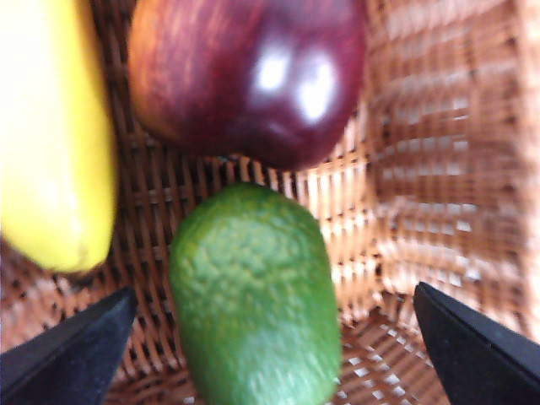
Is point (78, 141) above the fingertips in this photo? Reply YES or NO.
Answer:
YES.
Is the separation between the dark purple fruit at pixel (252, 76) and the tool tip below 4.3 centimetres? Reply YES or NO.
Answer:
NO
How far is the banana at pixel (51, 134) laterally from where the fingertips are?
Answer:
I'd say 60 millimetres left.
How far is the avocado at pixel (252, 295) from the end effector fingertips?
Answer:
My estimate: 26 millimetres.
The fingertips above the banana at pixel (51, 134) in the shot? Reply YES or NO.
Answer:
NO.
